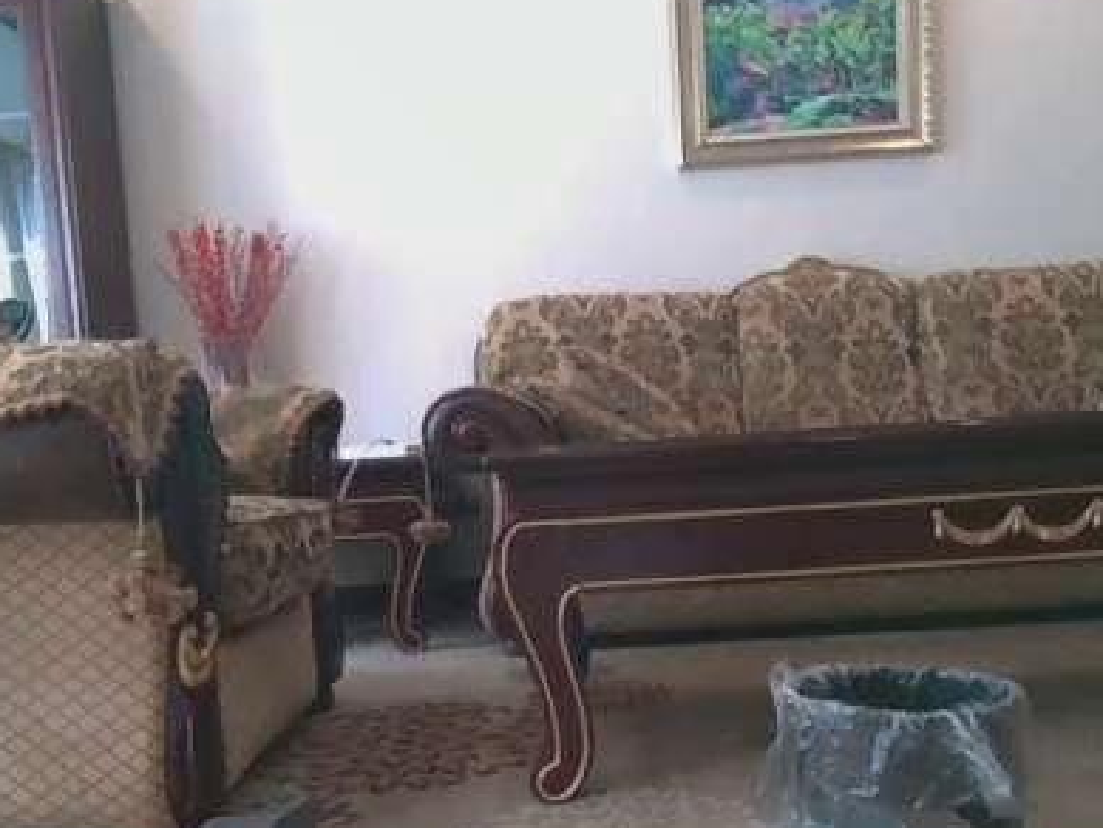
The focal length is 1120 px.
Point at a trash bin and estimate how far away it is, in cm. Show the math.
Position in the image: (886, 752)
Edge pixels: (758, 784), (1022, 795)
Span in pixels = √((1022 − 758)² + (795 − 784)²) = 264 px
Actual span ≈ 24.3 cm
Depth = focal length × actual span / span in pixels = 1120 × 24.3 / 264 = 103.1 cm
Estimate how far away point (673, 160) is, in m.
3.56
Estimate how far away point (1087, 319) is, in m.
3.23
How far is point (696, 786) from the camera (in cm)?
166.0
